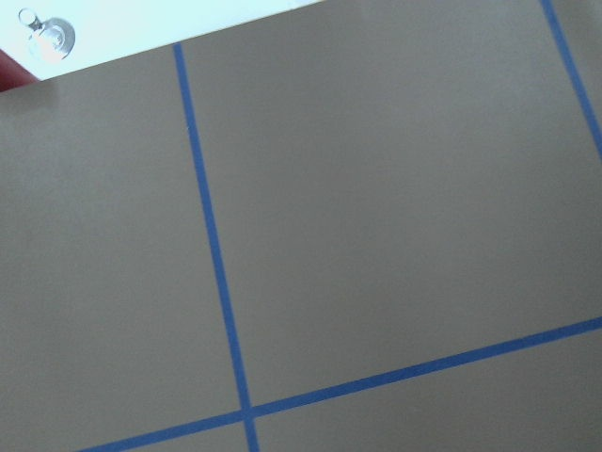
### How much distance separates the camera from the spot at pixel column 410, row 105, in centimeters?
45 cm.

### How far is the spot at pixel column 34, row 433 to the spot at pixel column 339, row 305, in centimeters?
33 cm.

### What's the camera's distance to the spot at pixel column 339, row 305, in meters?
0.43 m.

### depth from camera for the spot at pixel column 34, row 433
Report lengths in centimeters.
43 cm.

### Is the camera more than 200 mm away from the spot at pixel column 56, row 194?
Yes.

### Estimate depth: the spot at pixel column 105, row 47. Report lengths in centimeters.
59 cm.

